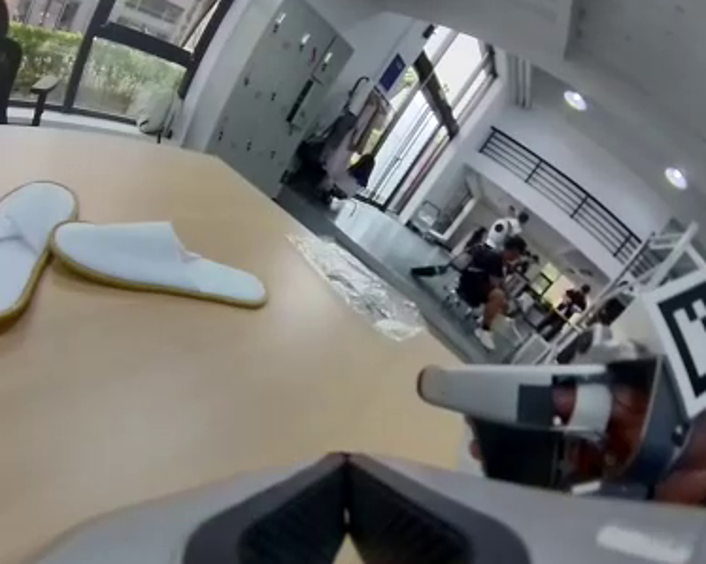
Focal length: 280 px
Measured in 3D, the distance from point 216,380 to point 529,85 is 8.72 m.
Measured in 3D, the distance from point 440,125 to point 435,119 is 0.34 m.
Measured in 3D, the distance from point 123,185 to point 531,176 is 8.46 m.
